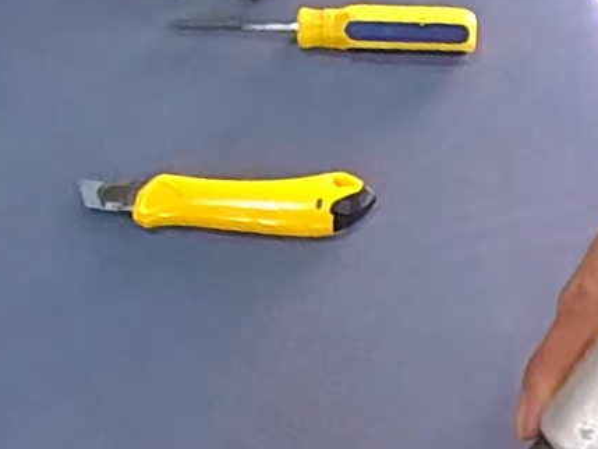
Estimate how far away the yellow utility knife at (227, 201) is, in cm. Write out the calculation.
Edges: (84, 207), (375, 203)
True size across the line of sight ≈ 17.2 cm
Size in pixels = √((375 - 84)² + (207 - 203)²) = 291 px
Focal length ≈ 900 px
Depth = focal length · true size / size in pixels = 900 · 17.2 / 291 = 53.2 cm
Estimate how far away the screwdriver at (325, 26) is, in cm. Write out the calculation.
Edges: (173, 24), (479, 30)
True size across the line of sight ≈ 19.4 cm
Size in pixels = √((479 - 173)² + (30 - 24)²) = 306 px
Depth = focal length · true size / size in pixels = 900 · 19.4 / 306 = 57.1 cm
